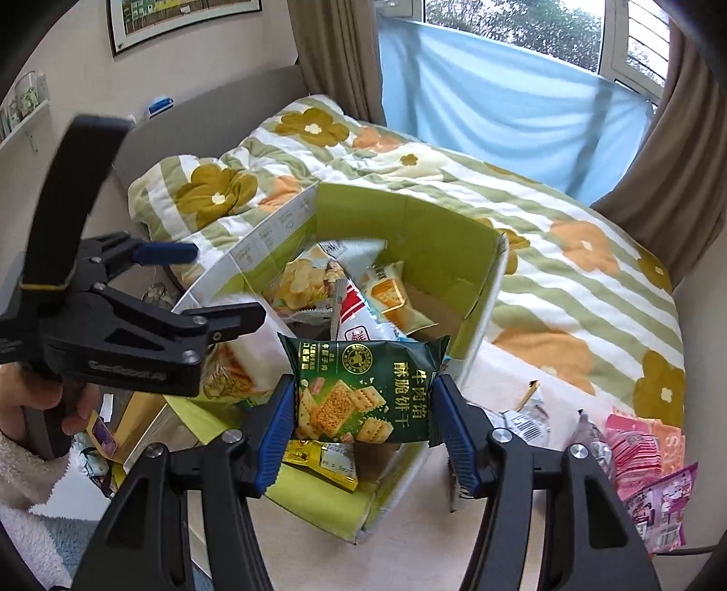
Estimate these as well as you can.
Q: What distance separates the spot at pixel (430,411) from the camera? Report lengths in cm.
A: 10.8 cm.
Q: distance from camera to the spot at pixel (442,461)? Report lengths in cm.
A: 25.4 cm.
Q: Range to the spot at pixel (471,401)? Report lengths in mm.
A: 290 mm.
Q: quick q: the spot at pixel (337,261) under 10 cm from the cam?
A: No.
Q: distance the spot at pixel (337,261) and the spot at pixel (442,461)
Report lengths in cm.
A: 23.6 cm.
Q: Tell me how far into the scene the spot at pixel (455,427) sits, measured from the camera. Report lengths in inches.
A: 3.3 in.
